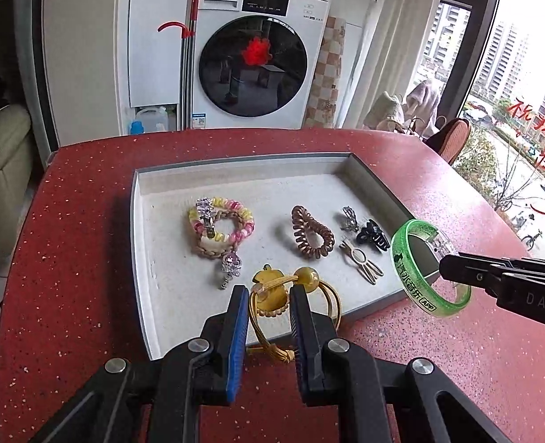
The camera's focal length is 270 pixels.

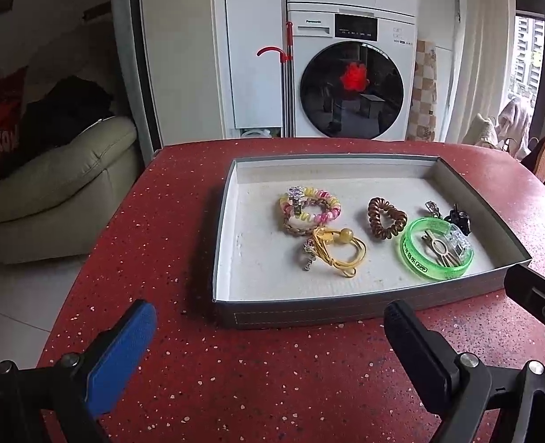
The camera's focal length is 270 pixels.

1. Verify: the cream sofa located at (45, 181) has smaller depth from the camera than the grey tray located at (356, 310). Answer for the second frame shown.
no
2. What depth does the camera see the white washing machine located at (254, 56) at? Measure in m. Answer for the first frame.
1.044 metres
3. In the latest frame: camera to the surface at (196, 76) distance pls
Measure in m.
0.833 metres
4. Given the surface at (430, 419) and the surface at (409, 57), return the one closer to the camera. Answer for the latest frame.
the surface at (430, 419)
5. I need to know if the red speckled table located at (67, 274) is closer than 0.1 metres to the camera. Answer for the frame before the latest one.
no
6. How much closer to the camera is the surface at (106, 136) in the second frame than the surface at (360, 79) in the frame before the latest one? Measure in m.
0.405 metres
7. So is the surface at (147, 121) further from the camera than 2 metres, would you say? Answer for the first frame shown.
no
